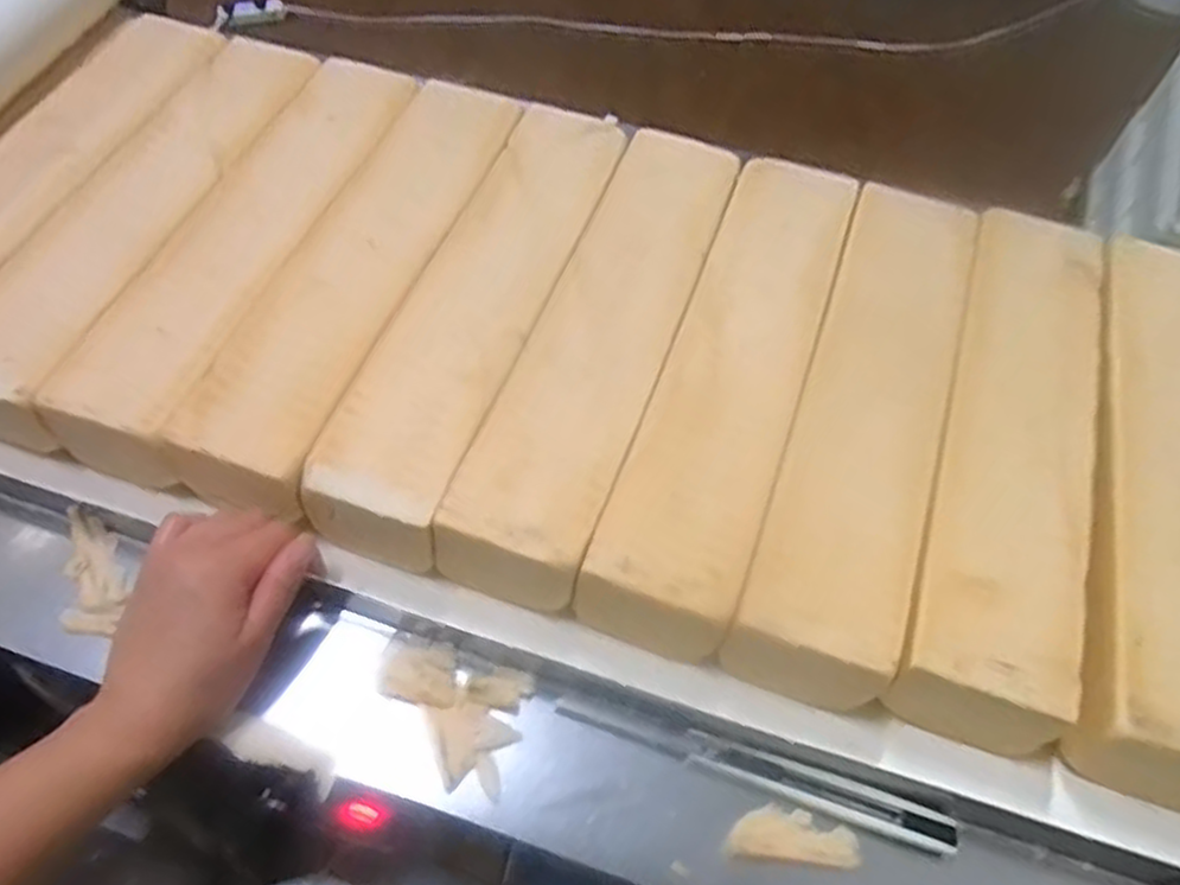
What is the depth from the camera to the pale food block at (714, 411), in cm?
51.3
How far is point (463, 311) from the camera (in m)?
0.504
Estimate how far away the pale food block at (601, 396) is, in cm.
52.1
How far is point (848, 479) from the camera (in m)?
0.473
